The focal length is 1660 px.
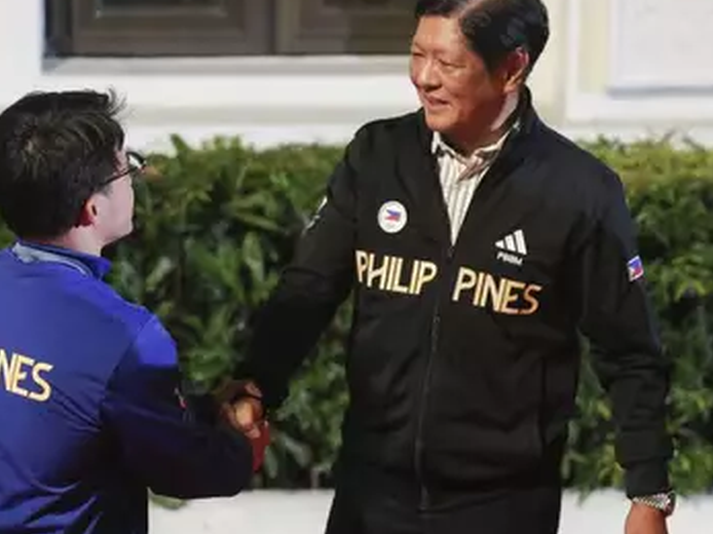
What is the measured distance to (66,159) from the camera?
245 cm

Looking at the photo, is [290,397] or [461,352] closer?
[461,352]

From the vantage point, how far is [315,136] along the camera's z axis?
614 centimetres

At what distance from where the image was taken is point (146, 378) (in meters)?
2.45

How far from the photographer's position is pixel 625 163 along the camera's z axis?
221 inches

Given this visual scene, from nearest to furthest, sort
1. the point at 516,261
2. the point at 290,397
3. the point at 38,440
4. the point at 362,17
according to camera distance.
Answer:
1. the point at 38,440
2. the point at 516,261
3. the point at 290,397
4. the point at 362,17

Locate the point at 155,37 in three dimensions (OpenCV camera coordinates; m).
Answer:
(-0.80, -0.91, 6.57)

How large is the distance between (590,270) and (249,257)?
2482 mm

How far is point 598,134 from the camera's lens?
6043 millimetres

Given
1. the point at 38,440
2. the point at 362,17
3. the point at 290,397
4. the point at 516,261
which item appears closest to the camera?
the point at 38,440

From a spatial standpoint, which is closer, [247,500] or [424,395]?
[424,395]

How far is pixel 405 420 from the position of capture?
3055mm

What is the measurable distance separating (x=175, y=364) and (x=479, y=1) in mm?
888

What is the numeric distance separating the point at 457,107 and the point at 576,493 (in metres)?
2.88

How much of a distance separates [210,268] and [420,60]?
97.1 inches

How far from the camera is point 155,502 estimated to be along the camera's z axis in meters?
5.45

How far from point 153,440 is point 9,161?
0.47 meters

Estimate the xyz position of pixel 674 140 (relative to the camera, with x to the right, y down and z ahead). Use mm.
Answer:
(1171, -464, 6141)

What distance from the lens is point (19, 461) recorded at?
245cm

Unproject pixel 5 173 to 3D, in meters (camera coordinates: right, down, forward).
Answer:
(-0.53, -0.14, 2.47)

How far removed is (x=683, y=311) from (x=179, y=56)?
2268 millimetres

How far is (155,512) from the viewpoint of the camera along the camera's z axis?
5461 millimetres

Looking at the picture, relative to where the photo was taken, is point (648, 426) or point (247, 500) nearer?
point (648, 426)
